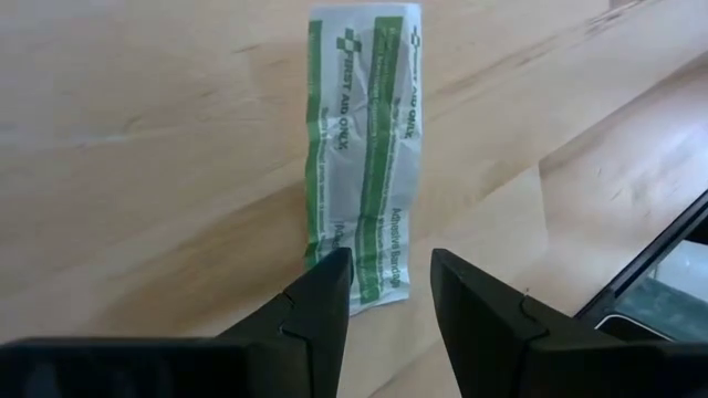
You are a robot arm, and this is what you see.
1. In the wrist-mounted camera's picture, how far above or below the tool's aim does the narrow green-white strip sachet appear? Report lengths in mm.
45 mm up
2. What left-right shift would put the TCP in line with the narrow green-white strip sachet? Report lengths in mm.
8 mm left
